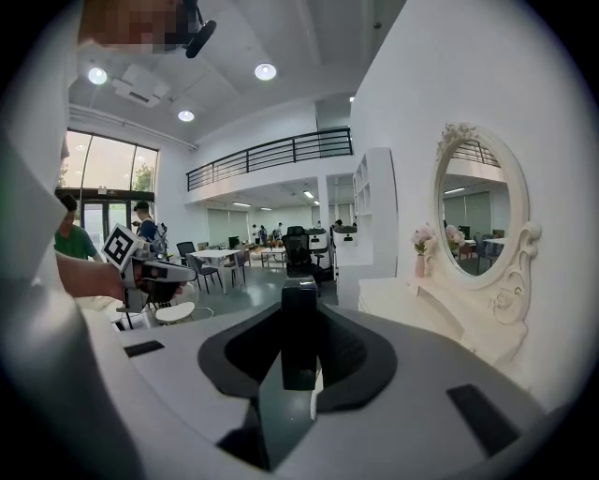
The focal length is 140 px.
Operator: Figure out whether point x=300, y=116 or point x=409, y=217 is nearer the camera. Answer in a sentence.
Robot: Pretty sure it's point x=409, y=217.
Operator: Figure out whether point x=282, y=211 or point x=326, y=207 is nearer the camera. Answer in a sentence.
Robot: Pretty sure it's point x=326, y=207.
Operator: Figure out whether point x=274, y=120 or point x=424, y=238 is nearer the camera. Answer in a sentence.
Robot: Pretty sure it's point x=424, y=238.
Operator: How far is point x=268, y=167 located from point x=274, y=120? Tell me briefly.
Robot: Looks like 6.0 feet.
